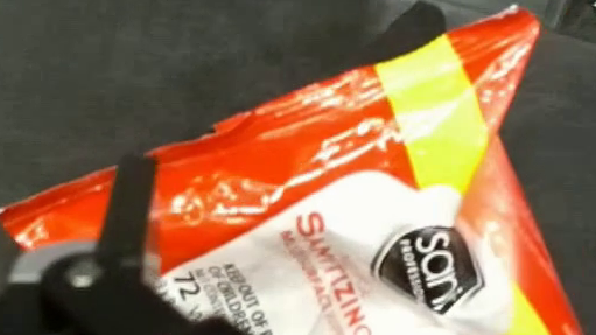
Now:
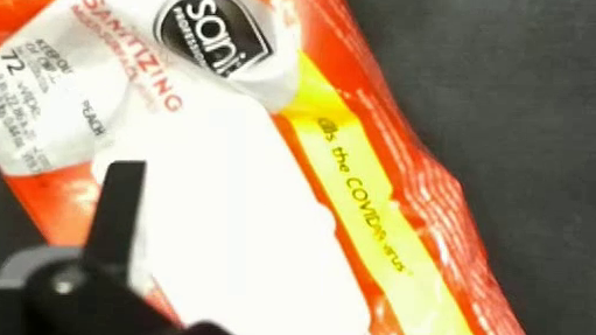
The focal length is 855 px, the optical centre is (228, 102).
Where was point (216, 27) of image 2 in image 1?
[443, 262]
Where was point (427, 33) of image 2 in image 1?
[591, 250]
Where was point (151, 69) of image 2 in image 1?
[345, 298]
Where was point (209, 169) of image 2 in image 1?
out of view
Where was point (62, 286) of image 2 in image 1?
on the gripper
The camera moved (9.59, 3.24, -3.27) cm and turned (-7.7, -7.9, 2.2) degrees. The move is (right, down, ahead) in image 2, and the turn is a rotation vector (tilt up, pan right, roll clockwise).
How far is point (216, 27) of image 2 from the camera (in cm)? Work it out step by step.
Match in image 1: (443, 262)
Lens distortion: small
With the camera's turn undone = (443, 262) rotated by (7.7, 7.9, -2.2) degrees = (573, 139)
Disparity in x = 573 - 216 = 357 px
Pixels from centre = 573 - 228 = 345 px
Depth = (focal length * move right - pixels from centre * move ahead) / disparity = (855 * 9.59 - 345 * (-3.27)) / 357 = (8199.45 - (-1128.15)) / 357 = 9327.6 / 357 = 26.1 cm
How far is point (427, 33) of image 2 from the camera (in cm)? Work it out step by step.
Match in image 1: (591, 250)
Lens distortion: small
With the camera's turn undone = (591, 250) rotated by (7.7, 7.9, -2.2) degrees = (737, 123)
Disparity in x = 737 - 427 = 310 px
Pixels from centre = 737 - 228 = 509 px
Depth = (focal length * move right - pixels from centre * move ahead) / disparity = (855 * 9.59 - 509 * (-3.27)) / 310 = (8199.45 - (-1664.43)) / 310 = 9863.88 / 310 = 31.8 cm
